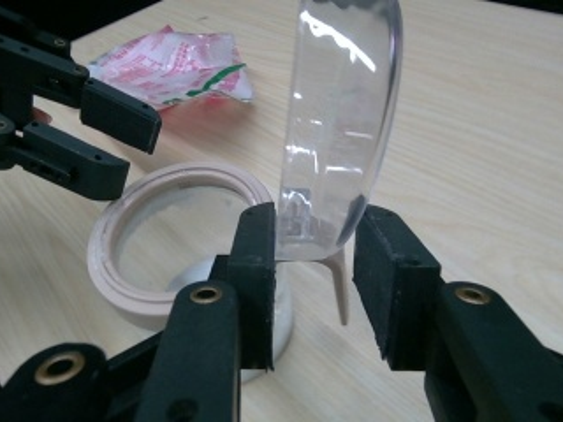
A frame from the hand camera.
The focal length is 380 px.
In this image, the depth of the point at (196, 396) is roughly 4.8 cm.
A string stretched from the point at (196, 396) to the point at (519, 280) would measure 23.5 cm.
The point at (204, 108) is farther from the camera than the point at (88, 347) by 31.7 cm.
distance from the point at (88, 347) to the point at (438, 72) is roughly 39.8 cm
